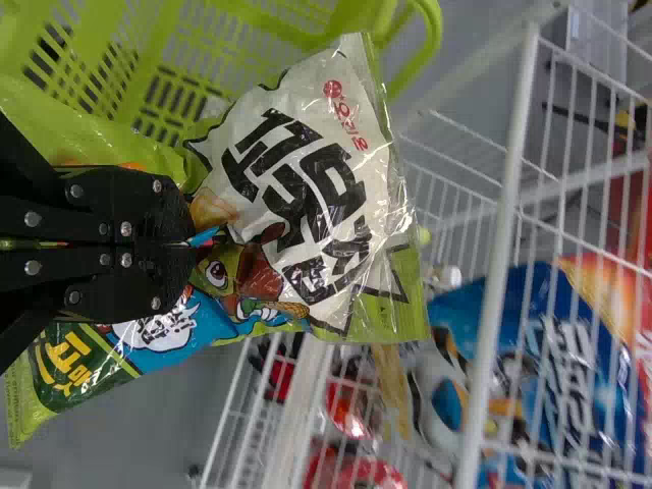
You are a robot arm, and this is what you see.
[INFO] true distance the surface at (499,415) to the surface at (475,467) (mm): 173
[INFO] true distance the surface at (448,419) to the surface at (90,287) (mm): 405
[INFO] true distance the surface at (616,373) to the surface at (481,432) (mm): 166
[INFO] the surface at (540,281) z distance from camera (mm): 364
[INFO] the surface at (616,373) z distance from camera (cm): 33
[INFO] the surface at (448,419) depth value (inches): 17
